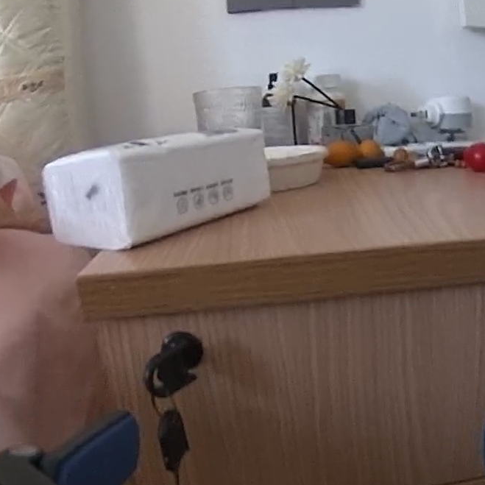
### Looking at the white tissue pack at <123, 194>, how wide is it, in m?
0.059 meters or so.

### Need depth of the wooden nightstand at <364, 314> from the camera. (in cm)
It's about 29.1 centimeters away.

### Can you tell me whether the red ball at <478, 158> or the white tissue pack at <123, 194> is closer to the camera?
The white tissue pack is nearer the lens.

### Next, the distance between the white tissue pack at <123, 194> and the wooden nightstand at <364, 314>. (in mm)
I get 149 millimeters.

